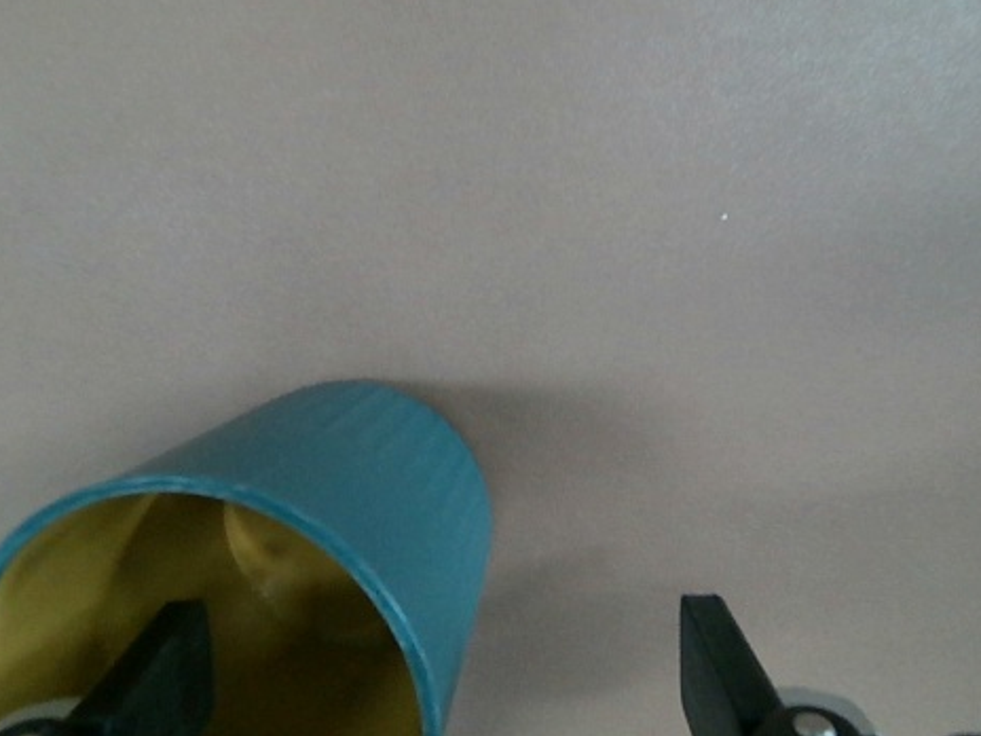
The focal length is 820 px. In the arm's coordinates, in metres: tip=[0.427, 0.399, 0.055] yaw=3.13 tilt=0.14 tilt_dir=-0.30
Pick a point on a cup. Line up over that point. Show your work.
Cup: pixel (326, 525)
Spot straight below the gripper: (446, 614)
Error right in the image ≈ -0.010 m
Error up in the image ≈ 0.031 m
Image right, in the arm's axes = (cos(yaw), sin(yaw)) = (cos(3.13), sin(3.13)) = (-1.000, 0.012)
Image up, in the arm's axes = (-sin(yaw), cos(yaw)) = (-0.012, -1.000)
Move = error right * image right + error up * image up = -0.010 * (-1.000, 0.012) + 0.031 * (-0.012, -1.000) = (0.010, -0.031) m
New position = tip + move = (0.427, 0.399) + (0.010, -0.031) = (0.437, 0.368) m
Distance to move = sqrt(0.010^2 + (-0.031)^2) = 0.033 m
Lined up already (within 0.02 m)? 0.033 >= 0.02, so no
